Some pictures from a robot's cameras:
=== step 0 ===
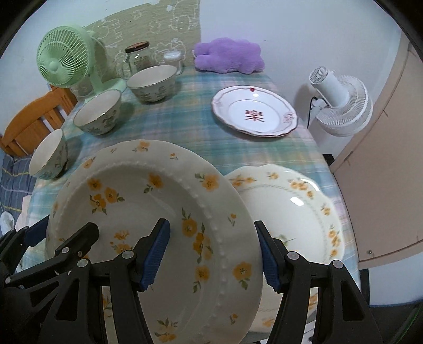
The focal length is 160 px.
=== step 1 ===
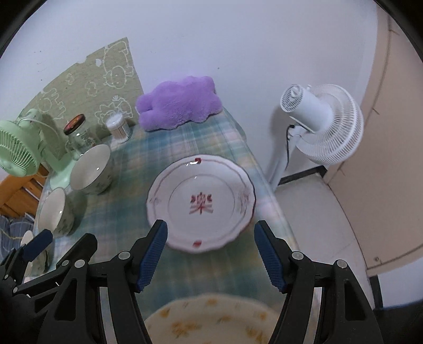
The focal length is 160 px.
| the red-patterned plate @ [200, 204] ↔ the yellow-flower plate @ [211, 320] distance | 18.4 cm |
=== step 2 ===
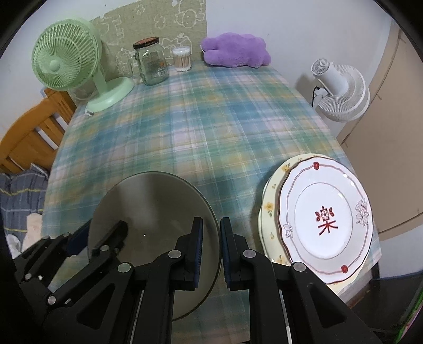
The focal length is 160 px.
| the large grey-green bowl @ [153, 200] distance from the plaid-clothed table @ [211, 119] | 22.6 cm |
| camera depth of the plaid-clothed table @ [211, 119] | 30.6 cm |
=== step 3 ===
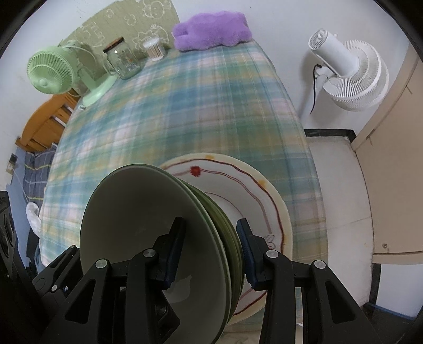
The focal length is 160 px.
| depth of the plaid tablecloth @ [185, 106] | 28.3 cm |
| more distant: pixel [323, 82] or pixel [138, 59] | pixel [138, 59] |
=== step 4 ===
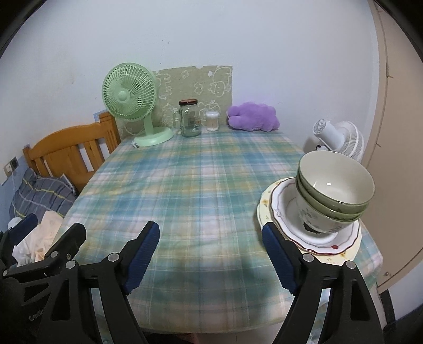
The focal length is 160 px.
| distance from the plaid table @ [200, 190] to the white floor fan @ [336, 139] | 66.5 cm |
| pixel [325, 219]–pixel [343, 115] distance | 95.6 cm |
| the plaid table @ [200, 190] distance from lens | 35.5 cm |
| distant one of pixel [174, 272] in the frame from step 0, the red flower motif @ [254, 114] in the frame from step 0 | the red flower motif @ [254, 114] in the frame from step 0 |
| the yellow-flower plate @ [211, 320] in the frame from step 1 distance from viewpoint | 14.4 cm |
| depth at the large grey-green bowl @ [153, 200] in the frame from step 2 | 13.5 cm |
